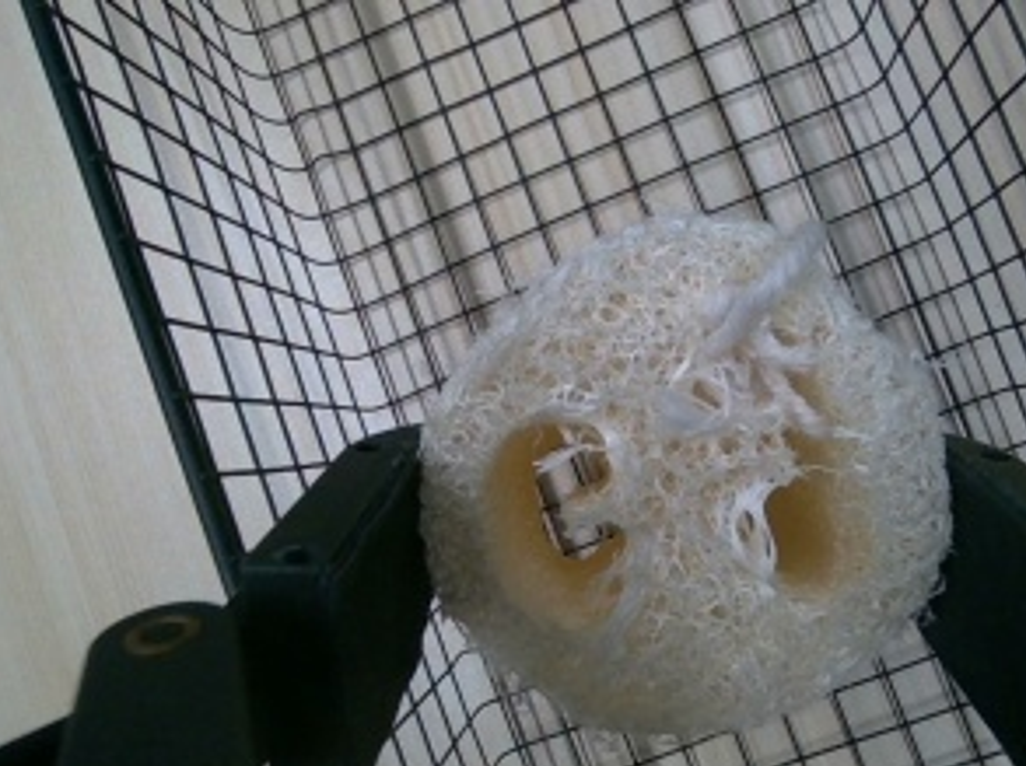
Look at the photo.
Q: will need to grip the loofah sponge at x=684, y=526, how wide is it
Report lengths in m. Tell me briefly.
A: The real width of the loofah sponge at x=684, y=526 is roughly 0.051 m.
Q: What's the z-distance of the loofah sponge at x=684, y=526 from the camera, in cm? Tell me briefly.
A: Measured from the camera, the loofah sponge at x=684, y=526 is 7.4 cm away.
